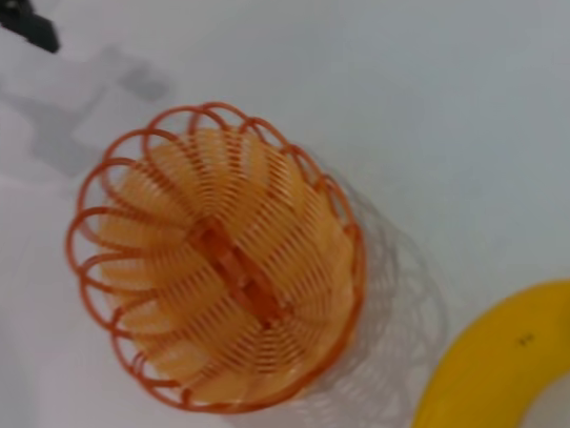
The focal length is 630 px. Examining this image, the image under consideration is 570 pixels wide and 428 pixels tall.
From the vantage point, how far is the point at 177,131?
41.2 centimetres

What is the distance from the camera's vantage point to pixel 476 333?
251 mm

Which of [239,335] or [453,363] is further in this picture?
[239,335]

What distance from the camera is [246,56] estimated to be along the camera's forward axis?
0.426m

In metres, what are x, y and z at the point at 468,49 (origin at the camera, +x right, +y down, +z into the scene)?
(0.105, -0.094, 0.362)

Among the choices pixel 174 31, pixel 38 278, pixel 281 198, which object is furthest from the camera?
pixel 174 31

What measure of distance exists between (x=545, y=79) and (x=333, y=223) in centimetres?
13.8

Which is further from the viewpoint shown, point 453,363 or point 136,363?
point 136,363

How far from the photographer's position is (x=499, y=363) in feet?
0.800

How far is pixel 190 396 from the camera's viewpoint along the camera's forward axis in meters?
0.287

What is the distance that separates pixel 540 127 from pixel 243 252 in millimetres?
165

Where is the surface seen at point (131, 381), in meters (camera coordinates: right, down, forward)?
(-0.078, 0.085, 0.331)

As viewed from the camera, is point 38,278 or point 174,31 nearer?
point 38,278

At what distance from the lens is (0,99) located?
1.638ft

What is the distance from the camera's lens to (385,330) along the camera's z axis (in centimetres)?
29.5

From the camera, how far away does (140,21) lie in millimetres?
487

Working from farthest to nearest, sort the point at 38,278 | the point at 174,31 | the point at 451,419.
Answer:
the point at 174,31 → the point at 38,278 → the point at 451,419

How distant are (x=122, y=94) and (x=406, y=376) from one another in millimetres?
284

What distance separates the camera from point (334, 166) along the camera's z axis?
1.160ft

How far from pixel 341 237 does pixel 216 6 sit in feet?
0.776

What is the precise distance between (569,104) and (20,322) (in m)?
0.325

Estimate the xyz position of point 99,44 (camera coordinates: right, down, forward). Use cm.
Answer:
(-14.0, -12.8, 49.0)

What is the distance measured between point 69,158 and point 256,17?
0.520 ft
